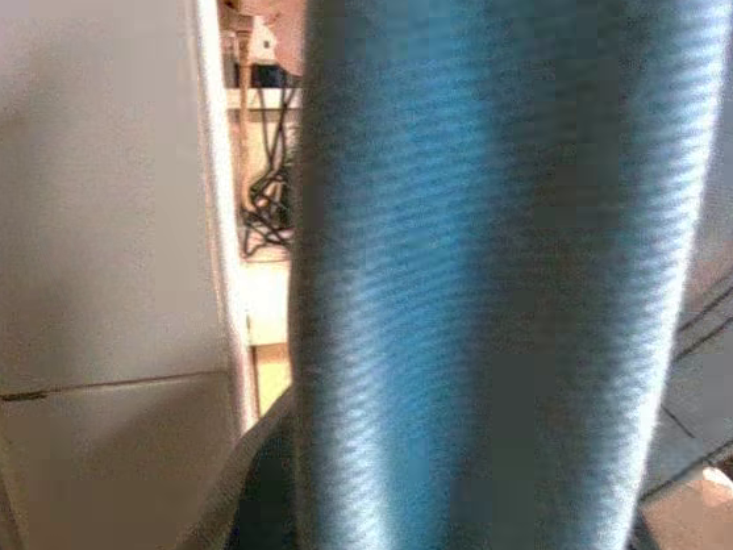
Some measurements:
depth at the white cabinet located at [88, 238]: 24.5 centimetres.
the spot at [159, 334] observed depth: 27.0 centimetres.
3D distance between the spot at [65, 307] and the white cabinet located at [88, 238]: 3.6 centimetres.
